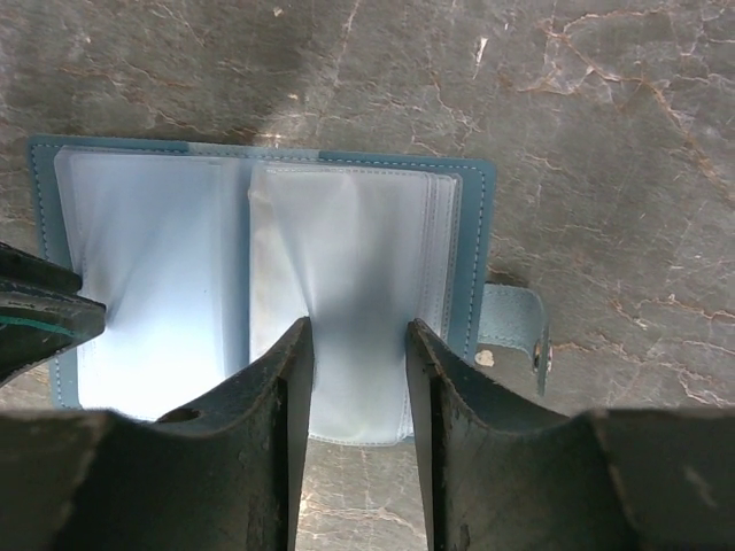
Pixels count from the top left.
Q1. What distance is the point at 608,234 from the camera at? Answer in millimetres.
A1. 152 millimeters

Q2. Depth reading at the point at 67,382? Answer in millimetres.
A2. 173 millimeters

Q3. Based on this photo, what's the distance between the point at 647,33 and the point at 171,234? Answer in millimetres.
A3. 165 millimeters

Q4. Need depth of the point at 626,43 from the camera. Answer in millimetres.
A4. 139 millimeters

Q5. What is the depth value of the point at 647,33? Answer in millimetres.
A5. 138 millimeters

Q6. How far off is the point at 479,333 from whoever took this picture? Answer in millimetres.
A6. 159 millimeters

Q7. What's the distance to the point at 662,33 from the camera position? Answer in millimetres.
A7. 138 millimeters

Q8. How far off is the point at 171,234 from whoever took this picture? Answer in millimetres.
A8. 151 millimeters

